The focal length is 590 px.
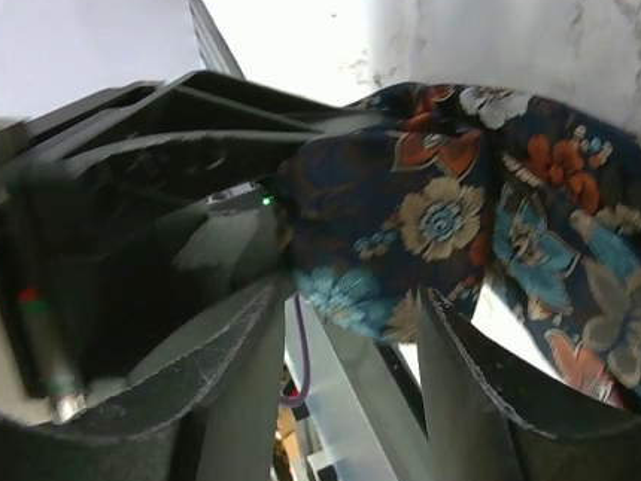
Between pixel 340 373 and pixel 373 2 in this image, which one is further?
pixel 340 373

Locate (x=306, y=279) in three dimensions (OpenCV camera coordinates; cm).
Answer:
(-0.4, 1.1, 17.2)

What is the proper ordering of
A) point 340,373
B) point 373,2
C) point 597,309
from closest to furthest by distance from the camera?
point 597,309 → point 373,2 → point 340,373

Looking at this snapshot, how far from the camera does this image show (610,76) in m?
0.118

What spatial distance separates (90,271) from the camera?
0.478 ft

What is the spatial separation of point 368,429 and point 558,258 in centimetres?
37.7

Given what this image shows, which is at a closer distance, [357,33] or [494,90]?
[494,90]

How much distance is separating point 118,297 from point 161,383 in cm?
7.9

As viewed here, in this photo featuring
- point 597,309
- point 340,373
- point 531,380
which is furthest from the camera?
point 340,373

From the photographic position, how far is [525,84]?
0.145m

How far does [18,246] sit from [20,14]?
0.579 meters

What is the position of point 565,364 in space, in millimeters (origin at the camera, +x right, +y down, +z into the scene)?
(64, 32, 148)

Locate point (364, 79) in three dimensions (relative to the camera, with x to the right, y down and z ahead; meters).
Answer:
(0.019, -0.070, 0.250)

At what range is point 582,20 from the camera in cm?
12.0

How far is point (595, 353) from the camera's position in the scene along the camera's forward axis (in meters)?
0.134

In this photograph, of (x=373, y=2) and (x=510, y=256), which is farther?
(x=373, y=2)

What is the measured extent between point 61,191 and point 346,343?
35.1 centimetres

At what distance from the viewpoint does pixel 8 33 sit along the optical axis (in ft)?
2.008

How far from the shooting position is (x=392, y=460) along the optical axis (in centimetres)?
43.4

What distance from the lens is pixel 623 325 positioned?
4.84 inches

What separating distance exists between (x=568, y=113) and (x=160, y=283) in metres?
0.122

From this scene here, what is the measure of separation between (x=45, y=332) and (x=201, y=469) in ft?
0.284

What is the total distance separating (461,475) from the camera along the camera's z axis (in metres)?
0.087
